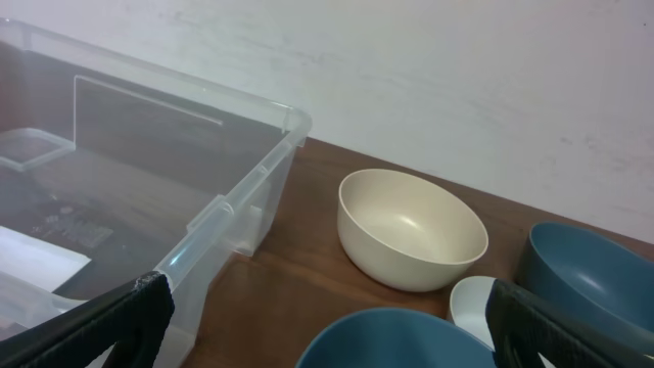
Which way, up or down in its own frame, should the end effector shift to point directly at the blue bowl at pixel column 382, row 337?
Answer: Down.
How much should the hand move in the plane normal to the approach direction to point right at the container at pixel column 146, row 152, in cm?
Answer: 21.7cm left, then 6.2cm down.
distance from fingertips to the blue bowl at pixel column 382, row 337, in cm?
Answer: 16.9cm.
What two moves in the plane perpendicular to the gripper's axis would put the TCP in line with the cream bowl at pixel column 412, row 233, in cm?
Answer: 11.3cm right, then 16.8cm down.
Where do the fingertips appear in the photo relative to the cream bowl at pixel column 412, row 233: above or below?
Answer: Below.
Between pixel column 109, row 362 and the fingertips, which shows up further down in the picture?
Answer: Pixel column 109, row 362.
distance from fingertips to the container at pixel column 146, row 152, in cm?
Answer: 38.0cm.
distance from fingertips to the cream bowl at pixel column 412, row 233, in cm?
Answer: 35.7cm.
